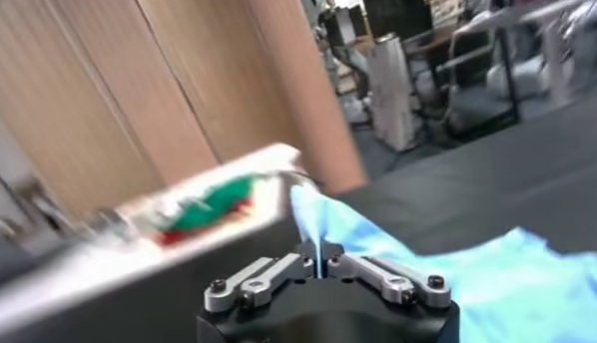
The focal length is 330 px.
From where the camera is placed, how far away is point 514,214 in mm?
383

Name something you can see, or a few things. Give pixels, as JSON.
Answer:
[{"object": "blue fabric", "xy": [413, 260]}]

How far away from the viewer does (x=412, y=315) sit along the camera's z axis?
139 millimetres

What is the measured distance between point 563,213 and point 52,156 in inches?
84.67

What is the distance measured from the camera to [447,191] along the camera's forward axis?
1.571ft

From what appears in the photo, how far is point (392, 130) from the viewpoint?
9.028ft

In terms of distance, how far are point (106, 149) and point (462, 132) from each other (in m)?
2.401

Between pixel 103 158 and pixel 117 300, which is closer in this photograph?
pixel 117 300

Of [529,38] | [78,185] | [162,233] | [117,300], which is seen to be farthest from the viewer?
[529,38]

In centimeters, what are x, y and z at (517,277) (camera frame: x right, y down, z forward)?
(19.6, 9.5, 28.8)

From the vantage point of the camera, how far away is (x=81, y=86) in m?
1.777

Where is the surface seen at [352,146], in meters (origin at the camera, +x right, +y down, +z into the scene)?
(0.257, -0.120, 1.544)

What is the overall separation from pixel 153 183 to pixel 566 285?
208.0 centimetres

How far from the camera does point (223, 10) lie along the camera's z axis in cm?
166.1

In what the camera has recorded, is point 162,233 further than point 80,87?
No

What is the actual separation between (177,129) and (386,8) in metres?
1.465

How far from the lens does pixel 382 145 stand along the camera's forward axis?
3058mm

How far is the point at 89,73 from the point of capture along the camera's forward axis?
1758mm
